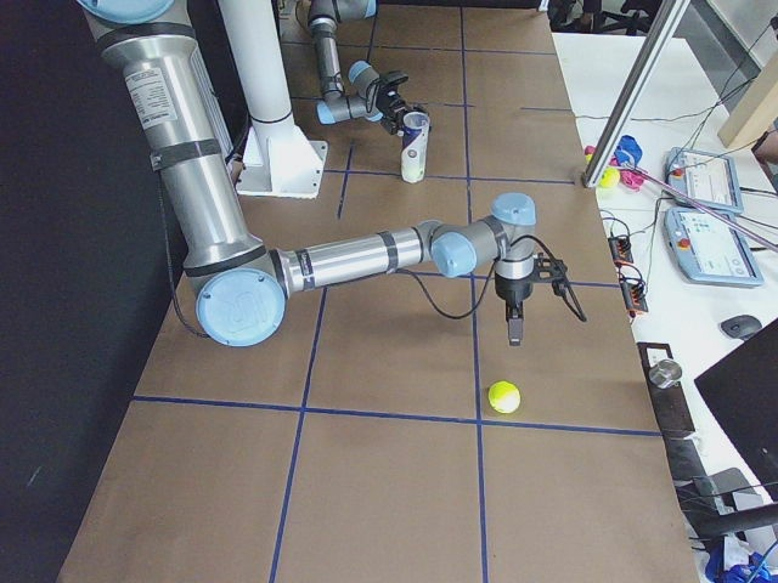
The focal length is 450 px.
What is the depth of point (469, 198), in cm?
141.4
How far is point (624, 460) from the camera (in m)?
0.956
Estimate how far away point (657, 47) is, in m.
1.068
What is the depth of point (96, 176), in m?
0.967
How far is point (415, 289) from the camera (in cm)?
121.5
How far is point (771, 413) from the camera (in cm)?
82.6
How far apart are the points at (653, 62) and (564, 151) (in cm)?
46.9
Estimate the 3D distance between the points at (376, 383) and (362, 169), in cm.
75.3
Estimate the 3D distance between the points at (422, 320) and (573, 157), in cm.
83.6
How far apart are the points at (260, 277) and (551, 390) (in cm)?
75.6
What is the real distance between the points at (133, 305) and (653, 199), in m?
1.672
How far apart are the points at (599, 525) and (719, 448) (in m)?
0.417
